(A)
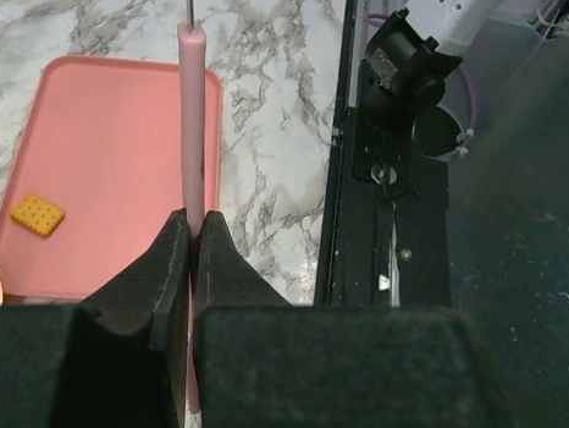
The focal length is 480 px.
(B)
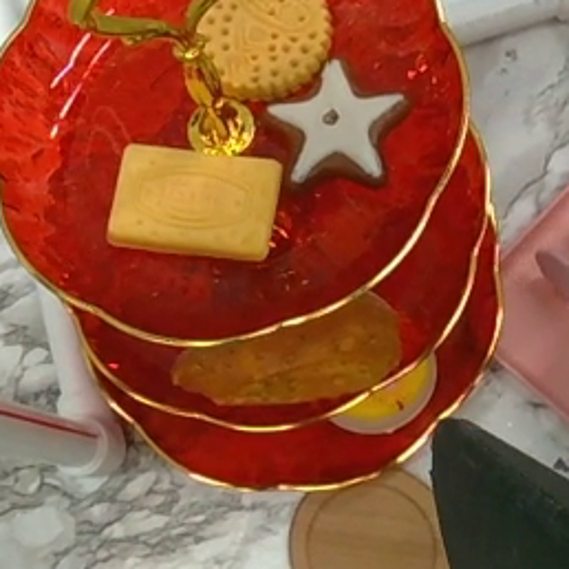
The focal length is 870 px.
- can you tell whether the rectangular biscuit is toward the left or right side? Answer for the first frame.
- left
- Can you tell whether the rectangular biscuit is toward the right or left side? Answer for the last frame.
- left
